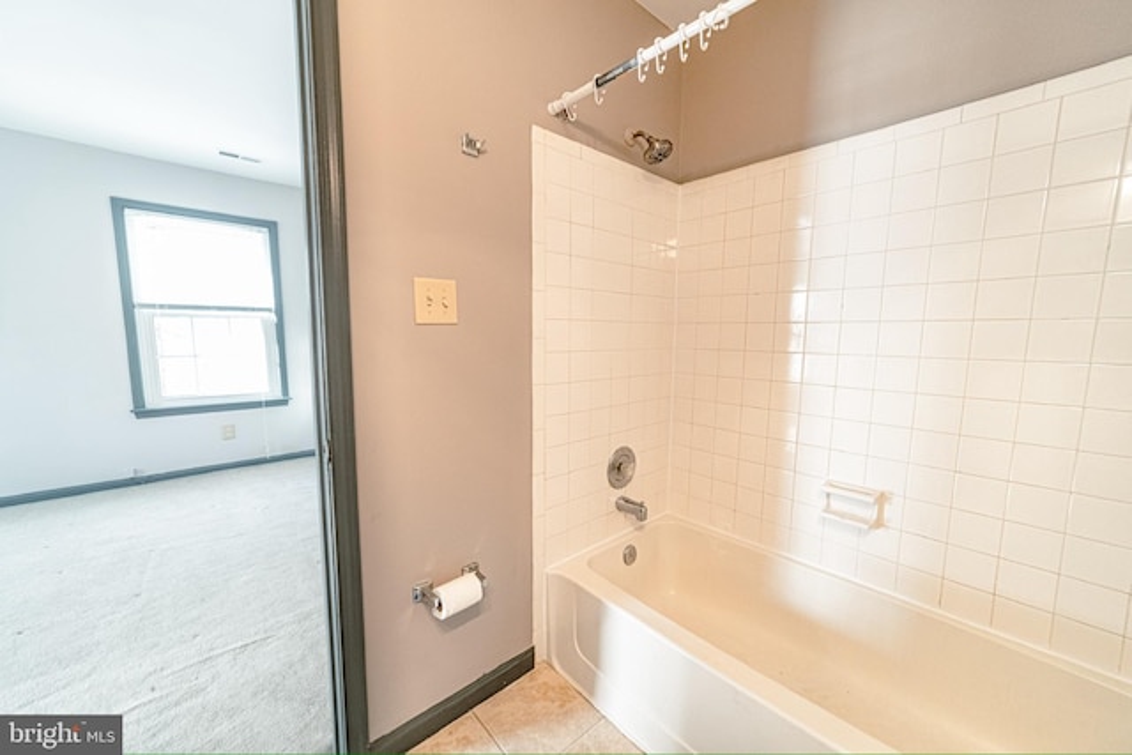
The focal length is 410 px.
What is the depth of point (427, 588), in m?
1.240
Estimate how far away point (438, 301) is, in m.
1.181
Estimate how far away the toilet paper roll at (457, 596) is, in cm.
122.9
